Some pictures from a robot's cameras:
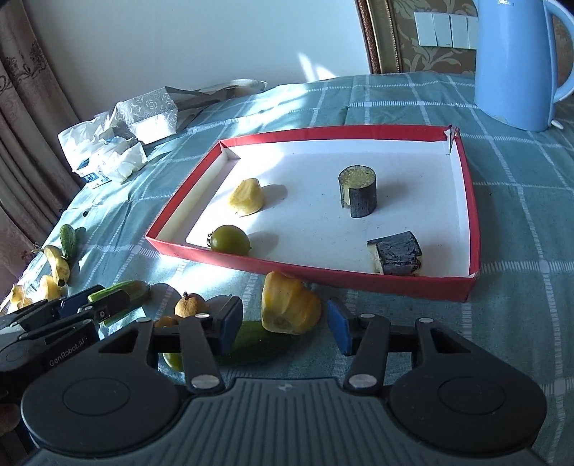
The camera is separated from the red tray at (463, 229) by 193 millimeters.
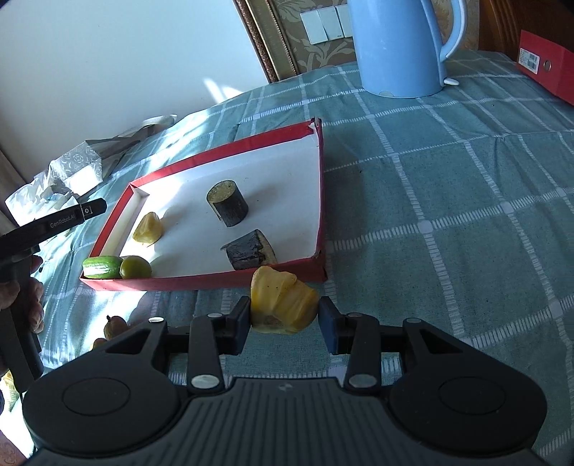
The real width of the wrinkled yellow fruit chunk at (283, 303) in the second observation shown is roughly 33 millimeters.
